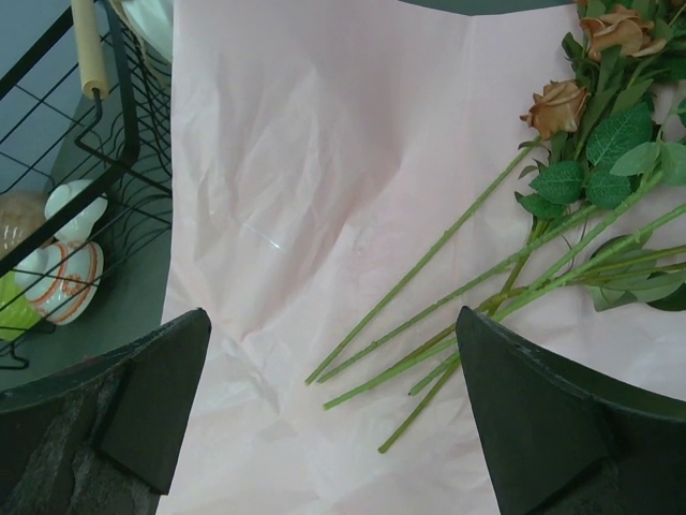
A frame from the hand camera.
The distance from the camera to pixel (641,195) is 27 cm.
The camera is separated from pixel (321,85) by 36 cm.
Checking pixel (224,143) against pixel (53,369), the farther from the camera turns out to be pixel (53,369).
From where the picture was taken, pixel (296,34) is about 35 cm away.
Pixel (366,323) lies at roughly 38 cm from the camera.
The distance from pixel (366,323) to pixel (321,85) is 21 cm.
